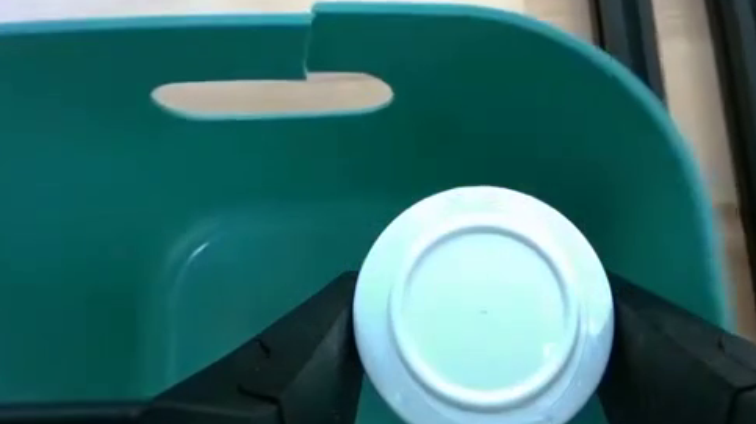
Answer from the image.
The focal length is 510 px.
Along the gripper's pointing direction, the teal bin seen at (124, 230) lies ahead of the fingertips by 70 mm.
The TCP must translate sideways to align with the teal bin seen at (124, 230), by 120 mm to the left.
